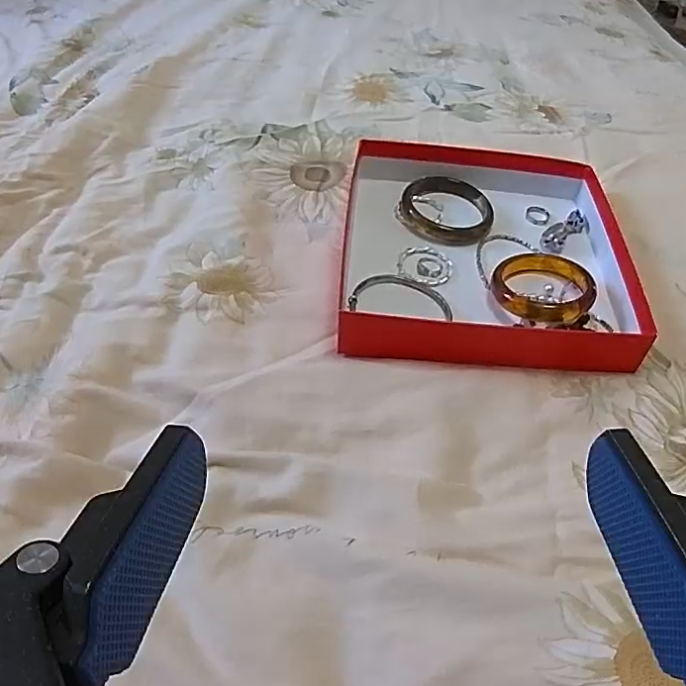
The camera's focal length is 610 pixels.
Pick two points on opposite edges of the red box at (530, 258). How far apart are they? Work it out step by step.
True size ≈ 22.0 cm
Edges: (343, 246), (634, 266)
Apparent size = √((634 - 343)² + (266 - 246)²) = 292 px
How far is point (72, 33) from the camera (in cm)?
83.4
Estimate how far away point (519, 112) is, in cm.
67.1
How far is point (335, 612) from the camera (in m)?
0.25
